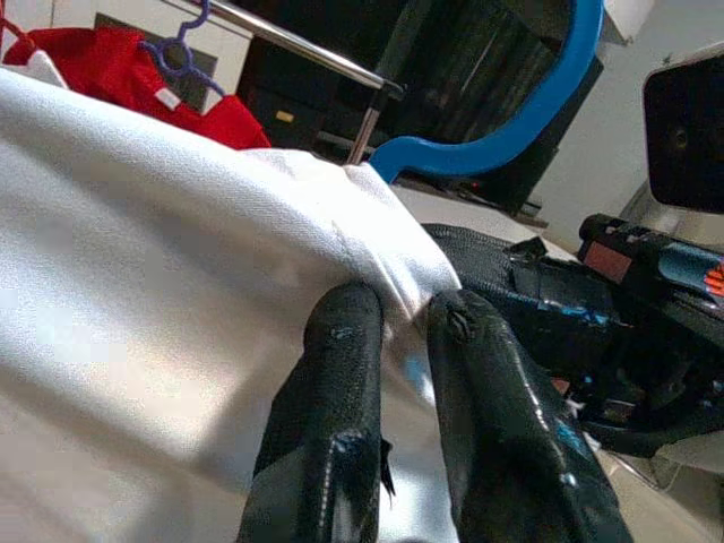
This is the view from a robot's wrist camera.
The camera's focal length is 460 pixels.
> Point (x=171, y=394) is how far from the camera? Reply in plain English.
Looks like 10.2cm.
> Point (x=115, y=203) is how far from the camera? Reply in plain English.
Looks like 9.2cm.
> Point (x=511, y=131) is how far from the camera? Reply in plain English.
Looks like 11.0cm.
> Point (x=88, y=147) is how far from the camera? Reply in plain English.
Looks like 8.8cm.
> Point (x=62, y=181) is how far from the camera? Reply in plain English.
Looks like 9.2cm.
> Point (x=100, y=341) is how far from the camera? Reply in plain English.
Looks like 9.8cm.
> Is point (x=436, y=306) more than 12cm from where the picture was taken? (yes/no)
No
